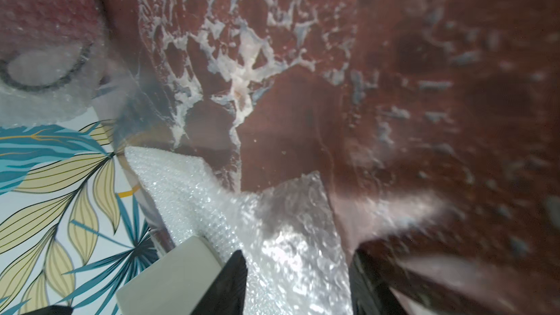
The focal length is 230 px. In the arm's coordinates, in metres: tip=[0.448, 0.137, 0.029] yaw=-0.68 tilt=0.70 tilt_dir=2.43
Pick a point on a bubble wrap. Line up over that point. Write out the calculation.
Bubble wrap: pixel (294, 248)
Going straight down, the gripper lands at: (321, 235)
Gap right in the image ≈ -0.016 m
Gap up in the image ≈ -0.020 m
Image right, in the arm's axes = (cos(yaw), sin(yaw)) = (cos(-0.68), sin(-0.68)) = (0.778, -0.629)
Image up, in the arm's axes = (-sin(yaw), cos(yaw)) = (0.629, 0.778)
Move = gap right · image right + gap up · image up = -0.016 · (0.778, -0.629) + (-0.020) · (0.629, 0.778) = (-0.025, -0.005) m
New position = tip + move = (0.448, 0.137) + (-0.025, -0.005) = (0.423, 0.132) m
Distance to move = √((-0.025)² + (-0.005)²) = 0.025 m
Lined up before the move (within 0.02 m)? 0.025 ≥ 0.02, so no
